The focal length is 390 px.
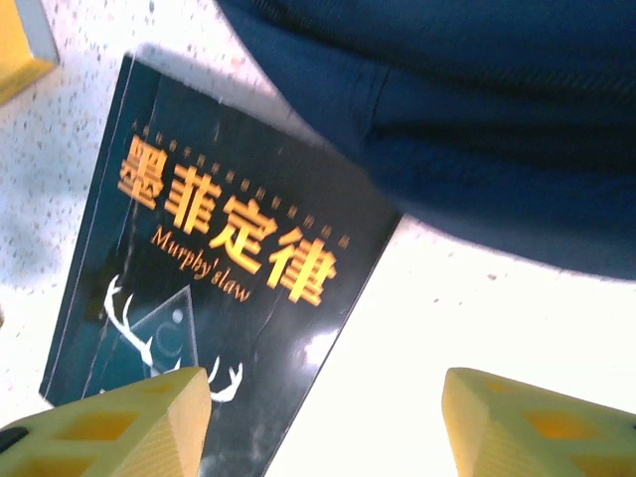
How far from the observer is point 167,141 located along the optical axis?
17.5 cm

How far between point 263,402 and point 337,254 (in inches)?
3.08

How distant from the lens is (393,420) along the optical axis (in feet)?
0.557

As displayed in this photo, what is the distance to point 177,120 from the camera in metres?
0.171

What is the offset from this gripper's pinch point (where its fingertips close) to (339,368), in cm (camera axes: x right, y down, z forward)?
(0.8, 2.2, 8.2)

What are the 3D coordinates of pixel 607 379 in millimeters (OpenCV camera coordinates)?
(104, 49, 139)

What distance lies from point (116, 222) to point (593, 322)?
211mm

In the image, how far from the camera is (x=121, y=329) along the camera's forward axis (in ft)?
0.666

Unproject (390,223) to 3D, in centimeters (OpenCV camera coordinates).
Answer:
(2.6, -0.7, 14.5)

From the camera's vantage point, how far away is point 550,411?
7.0 cm

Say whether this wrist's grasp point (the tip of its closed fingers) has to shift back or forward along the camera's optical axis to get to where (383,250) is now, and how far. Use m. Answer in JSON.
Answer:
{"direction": "forward", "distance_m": 0.055}

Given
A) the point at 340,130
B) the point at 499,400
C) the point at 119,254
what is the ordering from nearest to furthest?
1. the point at 499,400
2. the point at 340,130
3. the point at 119,254

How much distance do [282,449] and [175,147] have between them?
15.4cm

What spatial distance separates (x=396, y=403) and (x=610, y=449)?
11.8cm

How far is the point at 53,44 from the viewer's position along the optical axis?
210mm

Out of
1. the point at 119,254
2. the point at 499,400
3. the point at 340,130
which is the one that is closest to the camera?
the point at 499,400

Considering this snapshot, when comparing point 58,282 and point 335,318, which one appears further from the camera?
point 58,282

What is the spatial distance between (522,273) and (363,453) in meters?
0.107

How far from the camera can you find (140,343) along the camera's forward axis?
0.654 feet

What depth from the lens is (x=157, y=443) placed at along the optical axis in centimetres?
6.7

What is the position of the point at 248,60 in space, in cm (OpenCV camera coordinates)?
(-3.1, -8.0, 17.0)

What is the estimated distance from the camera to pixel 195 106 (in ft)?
0.549

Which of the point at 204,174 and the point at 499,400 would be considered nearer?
the point at 499,400

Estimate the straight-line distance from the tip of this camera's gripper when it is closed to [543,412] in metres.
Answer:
0.046

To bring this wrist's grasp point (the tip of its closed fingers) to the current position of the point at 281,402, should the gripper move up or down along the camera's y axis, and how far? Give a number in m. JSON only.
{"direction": "down", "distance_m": 0.037}

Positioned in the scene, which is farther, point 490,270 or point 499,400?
point 490,270

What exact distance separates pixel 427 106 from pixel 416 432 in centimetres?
13.3
